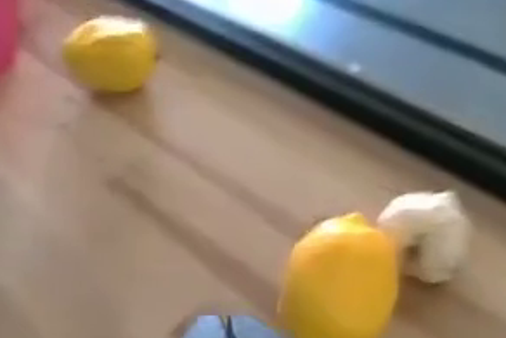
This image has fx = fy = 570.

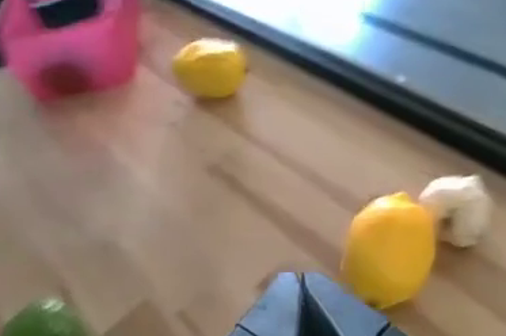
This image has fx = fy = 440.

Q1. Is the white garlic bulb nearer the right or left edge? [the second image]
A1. Right.

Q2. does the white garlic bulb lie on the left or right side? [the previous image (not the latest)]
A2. Right.

